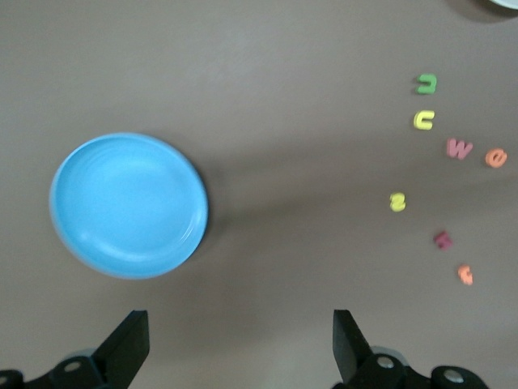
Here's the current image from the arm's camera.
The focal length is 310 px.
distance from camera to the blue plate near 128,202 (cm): 42
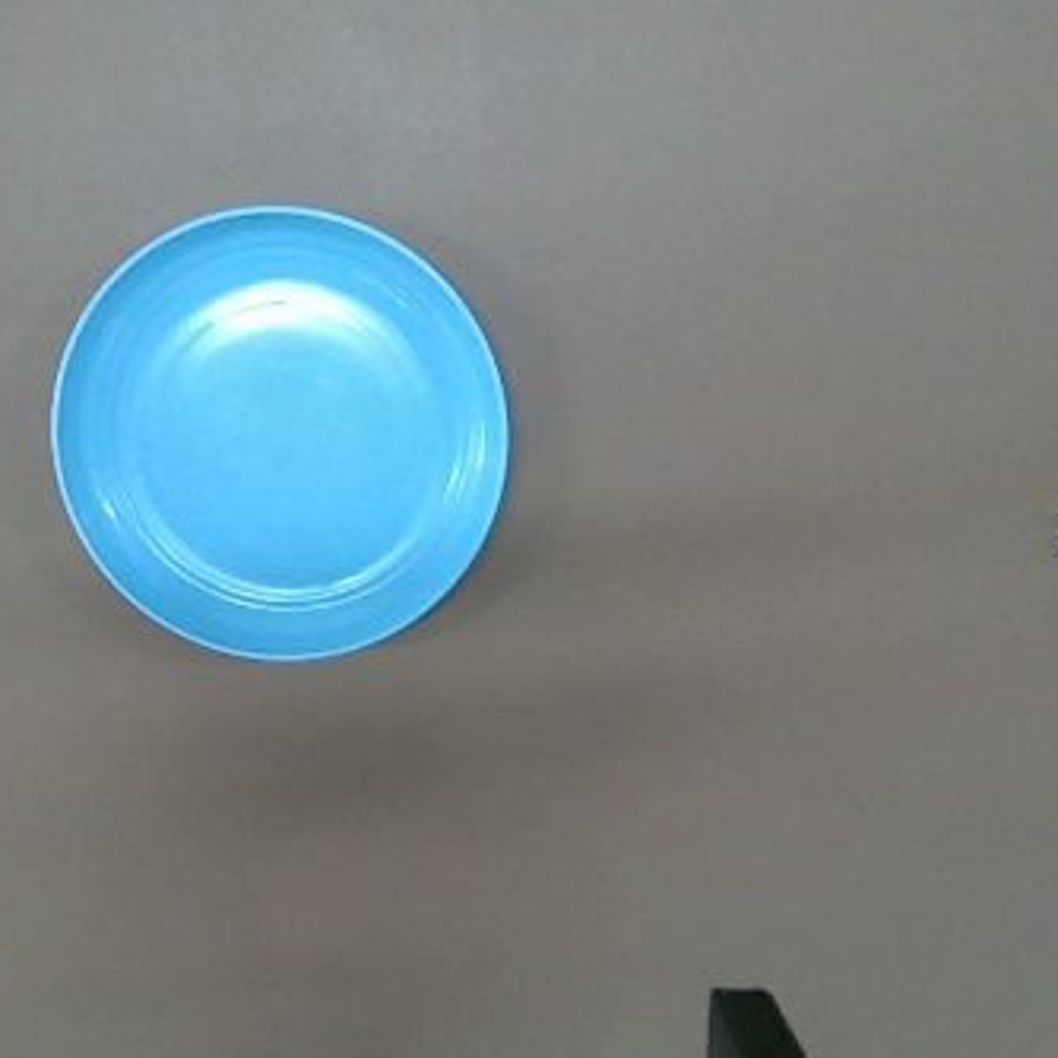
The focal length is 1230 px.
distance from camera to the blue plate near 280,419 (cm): 55
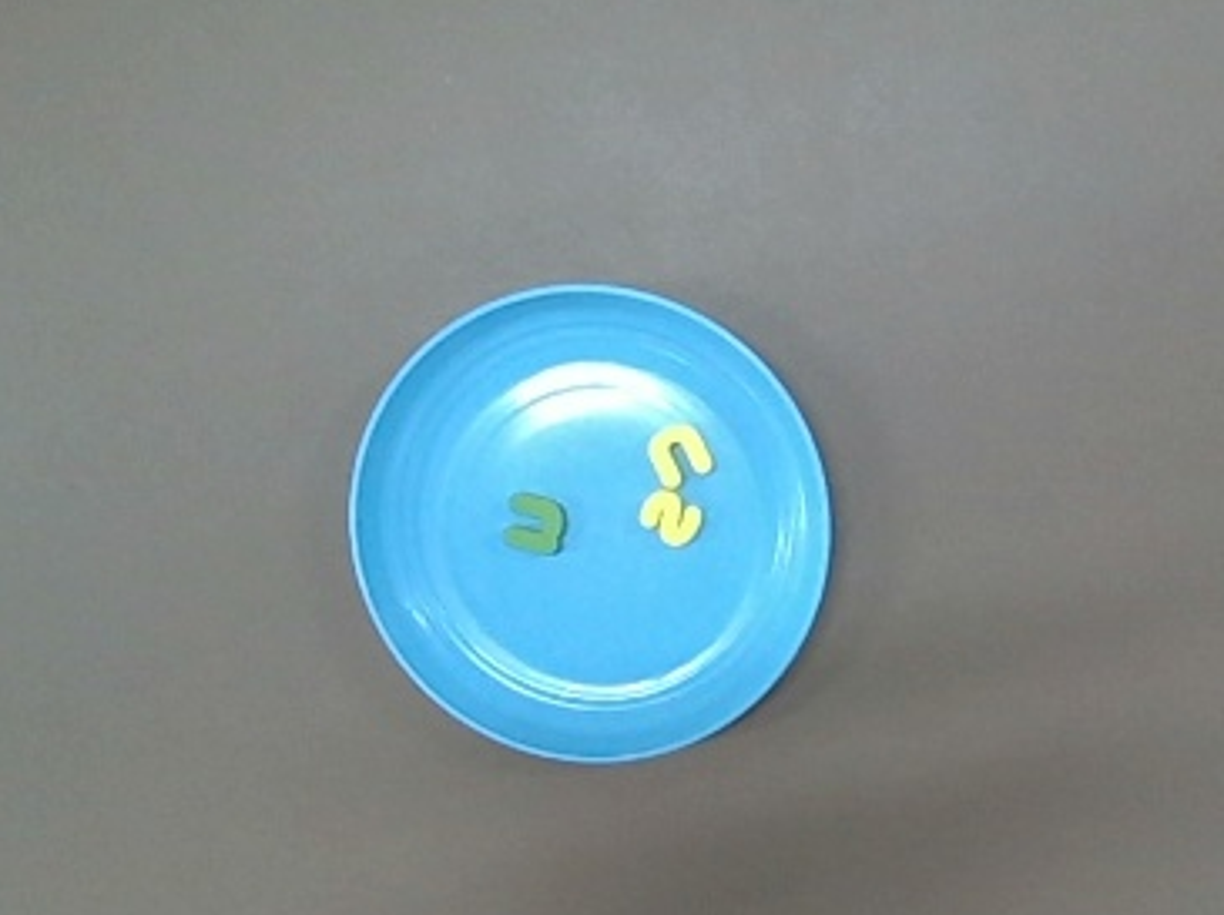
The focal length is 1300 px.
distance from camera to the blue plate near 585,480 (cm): 55
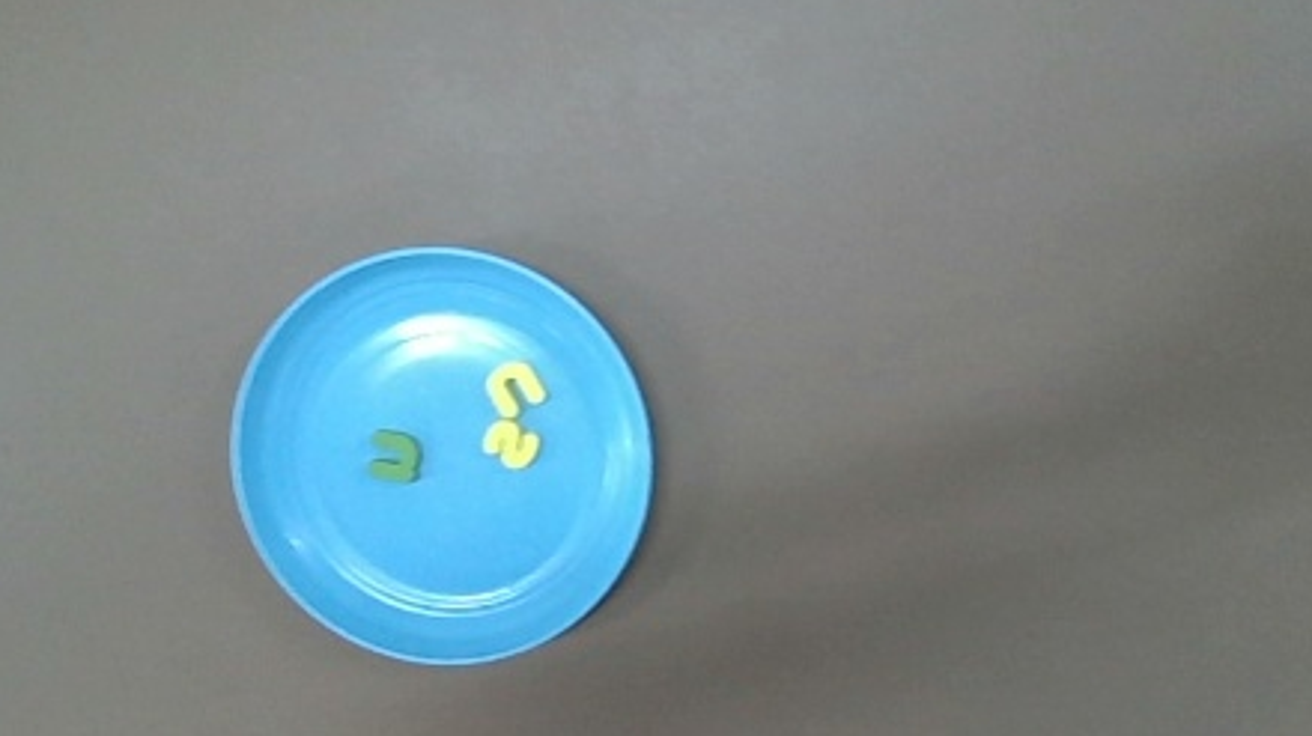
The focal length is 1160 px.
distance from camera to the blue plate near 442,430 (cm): 55
